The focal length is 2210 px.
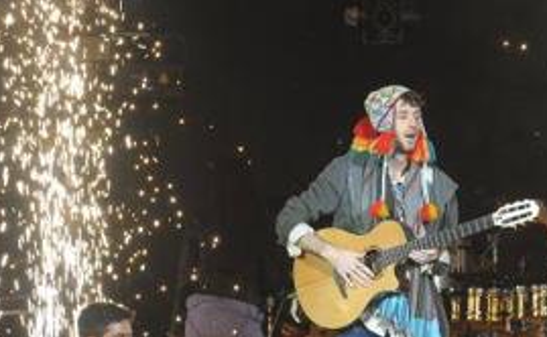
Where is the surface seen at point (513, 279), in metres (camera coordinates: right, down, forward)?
(2.13, 0.98, 19.53)

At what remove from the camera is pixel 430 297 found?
11859 millimetres

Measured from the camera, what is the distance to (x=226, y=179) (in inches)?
966

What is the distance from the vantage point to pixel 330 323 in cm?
1187

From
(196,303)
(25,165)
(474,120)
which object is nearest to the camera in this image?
(196,303)

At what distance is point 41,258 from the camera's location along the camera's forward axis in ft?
66.1

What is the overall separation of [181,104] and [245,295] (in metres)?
5.07

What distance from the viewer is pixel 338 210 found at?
12256mm

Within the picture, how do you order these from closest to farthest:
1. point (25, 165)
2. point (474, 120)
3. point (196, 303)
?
point (196, 303) → point (25, 165) → point (474, 120)

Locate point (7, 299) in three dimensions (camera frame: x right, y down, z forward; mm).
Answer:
(-2262, 1115, 18917)

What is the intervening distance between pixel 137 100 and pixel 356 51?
12.1 feet

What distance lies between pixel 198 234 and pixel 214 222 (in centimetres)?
95

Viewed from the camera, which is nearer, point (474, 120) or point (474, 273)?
point (474, 273)

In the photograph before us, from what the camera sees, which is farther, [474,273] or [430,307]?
[474,273]

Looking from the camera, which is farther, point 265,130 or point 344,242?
point 265,130

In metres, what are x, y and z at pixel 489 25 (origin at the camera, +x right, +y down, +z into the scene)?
(2.45, -1.63, 25.03)

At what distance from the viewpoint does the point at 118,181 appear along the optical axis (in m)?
23.8

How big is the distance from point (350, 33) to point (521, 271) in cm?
553

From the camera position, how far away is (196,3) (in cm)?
2547

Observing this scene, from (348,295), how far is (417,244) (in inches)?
18.0

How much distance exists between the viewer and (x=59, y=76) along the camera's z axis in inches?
794

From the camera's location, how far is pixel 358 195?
478 inches

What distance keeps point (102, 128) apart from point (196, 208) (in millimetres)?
1863
